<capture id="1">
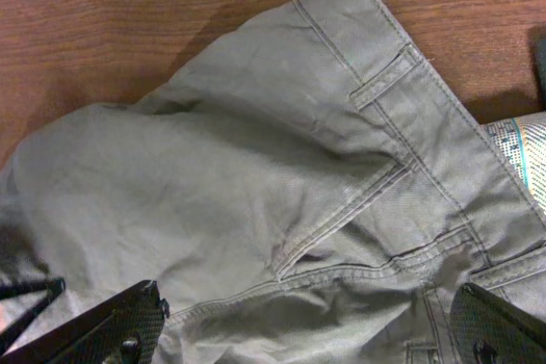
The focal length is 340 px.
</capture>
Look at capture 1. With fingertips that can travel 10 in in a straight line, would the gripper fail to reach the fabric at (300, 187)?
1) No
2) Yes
1) No
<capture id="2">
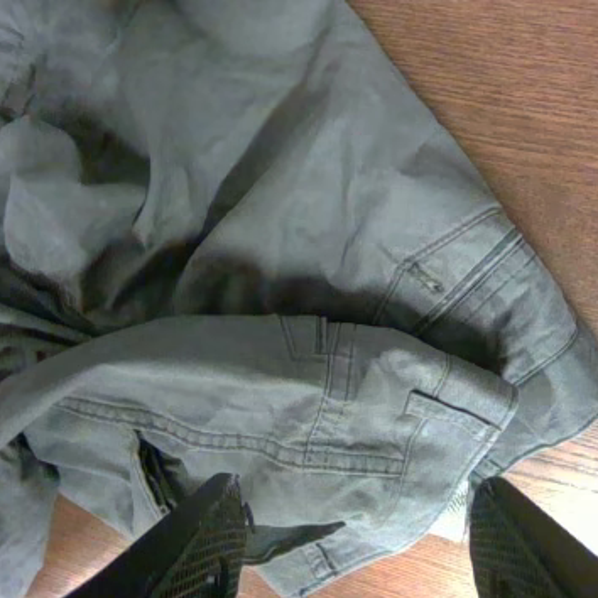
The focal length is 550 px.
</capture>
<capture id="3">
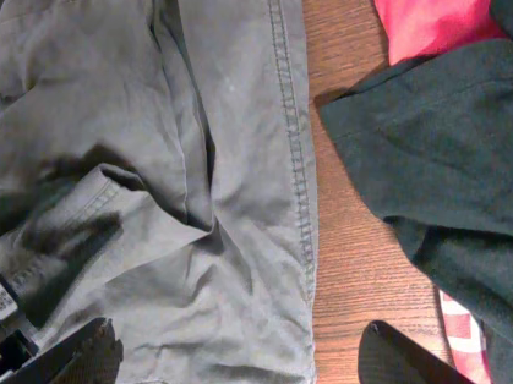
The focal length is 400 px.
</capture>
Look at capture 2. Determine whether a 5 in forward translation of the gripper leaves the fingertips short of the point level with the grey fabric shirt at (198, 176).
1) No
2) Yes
2) Yes
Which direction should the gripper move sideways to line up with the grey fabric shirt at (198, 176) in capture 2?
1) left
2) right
1) left
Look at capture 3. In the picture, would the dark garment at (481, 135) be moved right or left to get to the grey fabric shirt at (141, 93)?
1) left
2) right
1) left
